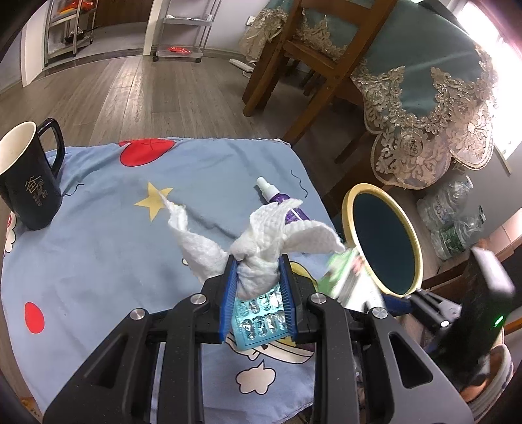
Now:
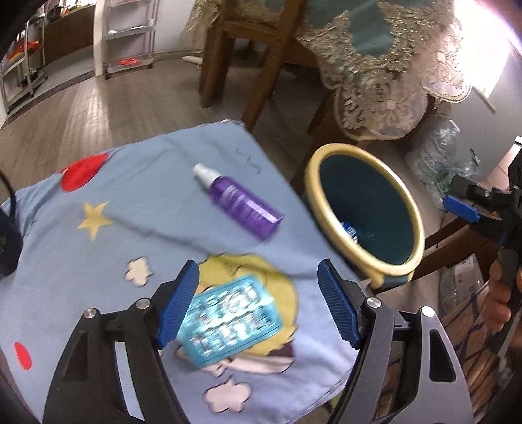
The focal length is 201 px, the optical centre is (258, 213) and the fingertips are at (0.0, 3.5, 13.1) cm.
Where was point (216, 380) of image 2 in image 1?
[250, 363]
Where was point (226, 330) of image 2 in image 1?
[269, 321]
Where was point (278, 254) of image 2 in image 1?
[314, 266]
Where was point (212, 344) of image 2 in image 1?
[256, 331]
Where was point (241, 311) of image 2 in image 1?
[283, 307]
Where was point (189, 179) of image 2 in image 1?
[250, 187]
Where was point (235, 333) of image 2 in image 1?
[276, 324]
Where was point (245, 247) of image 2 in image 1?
[291, 255]
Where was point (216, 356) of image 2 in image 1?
[256, 342]
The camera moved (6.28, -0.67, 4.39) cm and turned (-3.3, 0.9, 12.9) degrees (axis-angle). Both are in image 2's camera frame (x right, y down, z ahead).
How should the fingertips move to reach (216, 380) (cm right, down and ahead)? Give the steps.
Same point in image 1: (250, 363)
Lens distortion: too large to triangulate
Depth ≈ 13.6 cm
Right of the camera ≈ -3.9 cm
Down from the camera ≈ 15.6 cm
Offset = (right, down, depth) − fingertips = (-3.9, 15.6, 13.6) − (0.0, 3.5, 13.1) = (-3.9, 12.1, 0.5) cm
Is that point where the fingertips would close? no
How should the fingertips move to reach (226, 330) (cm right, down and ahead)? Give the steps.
Same point in image 1: (269, 321)
Lens distortion: too large to triangulate
Depth ≈ 15.8 cm
Right of the camera ≈ -2.9 cm
Down from the camera ≈ 10.6 cm
Offset = (right, down, depth) − fingertips = (-2.9, 10.6, 15.8) − (0.0, 3.5, 13.1) = (-2.9, 7.1, 2.7) cm
Is that point where the fingertips would close? no
